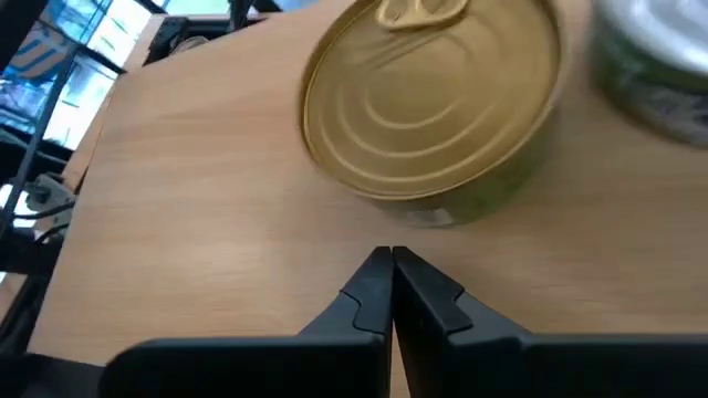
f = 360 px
what's the gap in depth from the surface at (496,207) to the surface at (289,129)
Use cm. Digits only.
5.4
From where this photo was taken, how far away is the surface at (584,280)? Use cm. Digits only.
10.1
Quick one: depth of the surface at (225,209)? Use cm. Digits only.
17.1
how far away is the surface at (334,95) from the camera in this shot
Use cm. Digits only.
12.3
What's the depth to the surface at (246,132)? Use cm. Digits only.
18.2
From the camera's point of view, is the surface at (587,79) more than 5 centimetres away?
Yes
What is the distance between the surface at (334,95) and the surface at (289,129), measured point to point? Use cm. Digits only.
5.2
